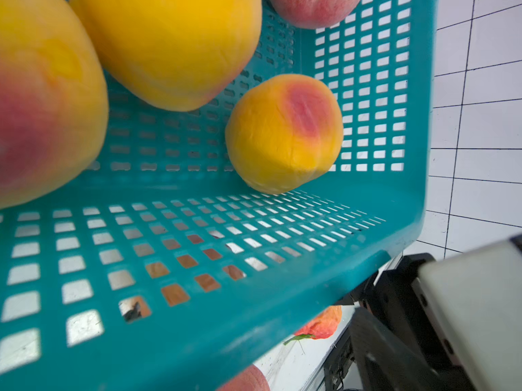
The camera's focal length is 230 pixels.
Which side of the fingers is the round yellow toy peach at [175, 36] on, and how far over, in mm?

22 mm to the left

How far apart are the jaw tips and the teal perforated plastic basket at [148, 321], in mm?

46 mm

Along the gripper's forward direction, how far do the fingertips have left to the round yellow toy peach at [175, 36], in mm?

29 mm

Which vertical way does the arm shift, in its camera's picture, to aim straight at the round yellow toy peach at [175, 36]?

up

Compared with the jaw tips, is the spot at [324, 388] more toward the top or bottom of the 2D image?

bottom

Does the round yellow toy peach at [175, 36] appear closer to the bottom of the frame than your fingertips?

no

